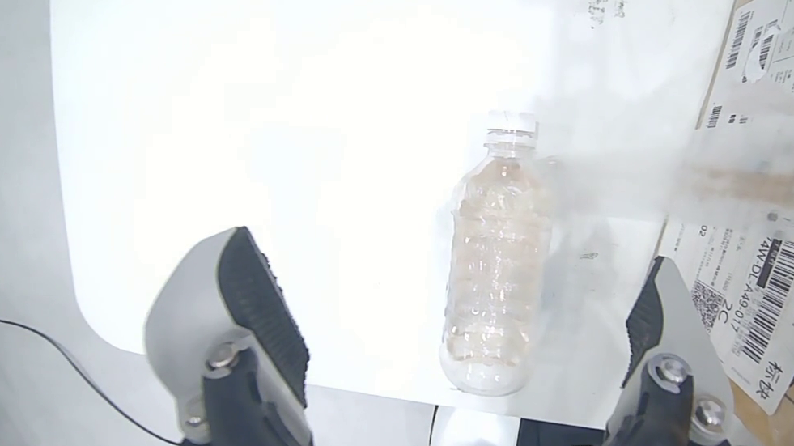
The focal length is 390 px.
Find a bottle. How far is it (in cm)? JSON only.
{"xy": [500, 239], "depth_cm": 22.7}
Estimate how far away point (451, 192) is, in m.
0.281
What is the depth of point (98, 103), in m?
0.283
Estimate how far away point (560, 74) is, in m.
0.255
